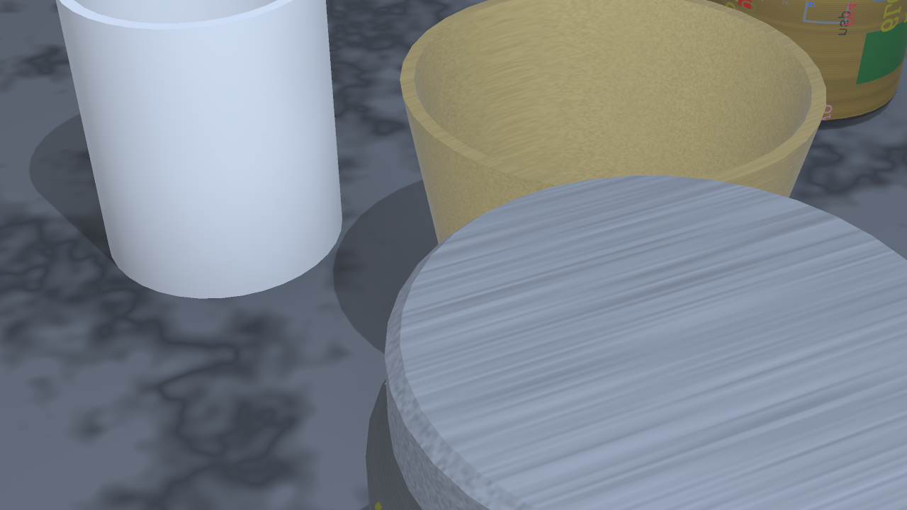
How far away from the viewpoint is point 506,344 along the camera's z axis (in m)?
0.157

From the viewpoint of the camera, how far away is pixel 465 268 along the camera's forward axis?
0.169 metres

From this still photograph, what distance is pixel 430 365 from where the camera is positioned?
0.154 m

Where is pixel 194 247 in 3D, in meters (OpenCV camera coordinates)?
(-0.066, -0.002, 0.318)

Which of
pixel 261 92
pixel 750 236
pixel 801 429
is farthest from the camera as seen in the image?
pixel 261 92

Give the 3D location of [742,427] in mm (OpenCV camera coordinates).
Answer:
(34, 20, 144)

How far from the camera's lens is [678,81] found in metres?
0.304

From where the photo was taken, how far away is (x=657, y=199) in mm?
182

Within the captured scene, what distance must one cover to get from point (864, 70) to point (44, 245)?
0.249 m

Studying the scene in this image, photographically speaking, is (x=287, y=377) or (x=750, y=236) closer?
(x=750, y=236)

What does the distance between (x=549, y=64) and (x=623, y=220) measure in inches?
5.35

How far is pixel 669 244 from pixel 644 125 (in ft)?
0.472

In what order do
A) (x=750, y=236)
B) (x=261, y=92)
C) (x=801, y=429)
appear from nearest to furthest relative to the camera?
(x=801, y=429) → (x=750, y=236) → (x=261, y=92)

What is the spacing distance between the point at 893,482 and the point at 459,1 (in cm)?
35.9

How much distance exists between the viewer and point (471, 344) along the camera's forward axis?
0.157m

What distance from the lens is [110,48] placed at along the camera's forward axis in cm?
28.8

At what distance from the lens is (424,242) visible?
34.8cm

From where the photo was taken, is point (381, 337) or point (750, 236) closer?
point (750, 236)

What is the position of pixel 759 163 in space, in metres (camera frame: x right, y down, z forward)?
(0.059, -0.018, 0.238)

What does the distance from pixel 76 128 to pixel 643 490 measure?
30.6 cm

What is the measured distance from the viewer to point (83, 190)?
37.0cm
